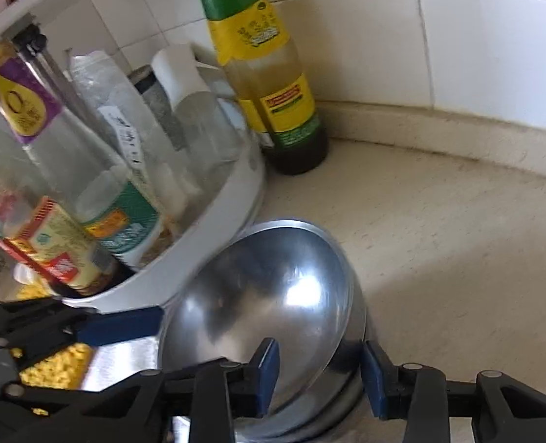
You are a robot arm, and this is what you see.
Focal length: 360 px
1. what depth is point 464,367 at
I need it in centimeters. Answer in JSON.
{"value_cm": 19.3}
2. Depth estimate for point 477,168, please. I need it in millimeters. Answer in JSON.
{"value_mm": 301}
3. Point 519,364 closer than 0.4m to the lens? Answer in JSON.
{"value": true}
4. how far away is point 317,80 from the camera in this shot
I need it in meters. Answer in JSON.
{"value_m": 0.371}
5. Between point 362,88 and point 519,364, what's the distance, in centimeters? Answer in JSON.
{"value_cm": 29.2}
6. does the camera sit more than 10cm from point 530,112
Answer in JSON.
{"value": true}
